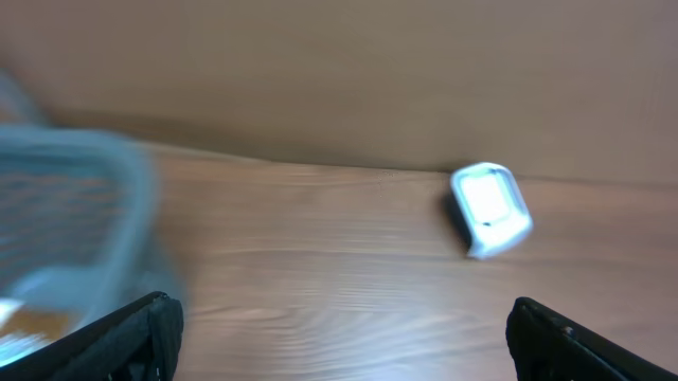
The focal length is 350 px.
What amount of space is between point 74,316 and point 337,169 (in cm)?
42.4

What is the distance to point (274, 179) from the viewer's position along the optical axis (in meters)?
0.600

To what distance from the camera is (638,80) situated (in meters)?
0.454

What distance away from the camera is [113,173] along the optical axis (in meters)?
0.276

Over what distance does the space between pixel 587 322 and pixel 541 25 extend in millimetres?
426

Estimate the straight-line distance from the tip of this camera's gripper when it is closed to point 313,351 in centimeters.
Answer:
40.8

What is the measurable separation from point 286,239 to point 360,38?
310 mm

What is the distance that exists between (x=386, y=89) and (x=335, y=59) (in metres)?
0.086

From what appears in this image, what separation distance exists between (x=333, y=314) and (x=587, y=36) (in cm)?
47.6

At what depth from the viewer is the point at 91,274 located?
1.497 feet

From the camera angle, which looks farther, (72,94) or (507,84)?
(72,94)

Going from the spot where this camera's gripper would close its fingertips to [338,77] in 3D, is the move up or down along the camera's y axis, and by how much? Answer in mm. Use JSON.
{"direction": "up", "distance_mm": 191}

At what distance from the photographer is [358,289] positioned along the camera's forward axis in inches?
20.01

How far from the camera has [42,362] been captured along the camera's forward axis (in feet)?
0.192

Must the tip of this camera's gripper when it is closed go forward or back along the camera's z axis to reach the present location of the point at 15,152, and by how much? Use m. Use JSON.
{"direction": "forward", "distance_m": 0.182}

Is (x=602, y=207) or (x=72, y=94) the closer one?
(x=72, y=94)

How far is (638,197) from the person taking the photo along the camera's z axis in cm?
64.1

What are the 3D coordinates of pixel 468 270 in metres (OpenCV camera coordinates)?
(0.202, 0.124, 0.538)

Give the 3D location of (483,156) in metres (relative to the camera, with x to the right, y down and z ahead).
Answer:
(0.253, -0.062, 0.605)

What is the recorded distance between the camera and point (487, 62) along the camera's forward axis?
44.0 cm

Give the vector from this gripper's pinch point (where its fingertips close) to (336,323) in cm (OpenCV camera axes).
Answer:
(-0.4, 15.1, 38.6)

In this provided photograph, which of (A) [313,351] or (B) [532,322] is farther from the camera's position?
(A) [313,351]

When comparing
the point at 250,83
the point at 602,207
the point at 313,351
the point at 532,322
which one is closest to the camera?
the point at 532,322

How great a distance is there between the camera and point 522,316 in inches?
3.46

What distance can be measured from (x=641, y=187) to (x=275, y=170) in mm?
695

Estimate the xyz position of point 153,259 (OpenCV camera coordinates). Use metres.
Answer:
(-0.196, 0.072, 0.358)

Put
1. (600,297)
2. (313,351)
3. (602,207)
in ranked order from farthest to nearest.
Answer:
(602,207) > (600,297) > (313,351)
